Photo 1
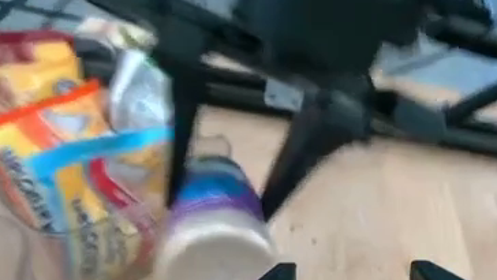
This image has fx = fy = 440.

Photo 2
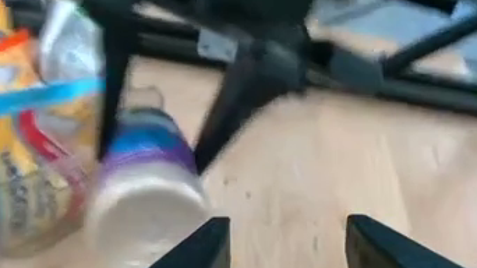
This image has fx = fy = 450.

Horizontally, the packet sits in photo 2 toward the left.
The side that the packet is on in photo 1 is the left.
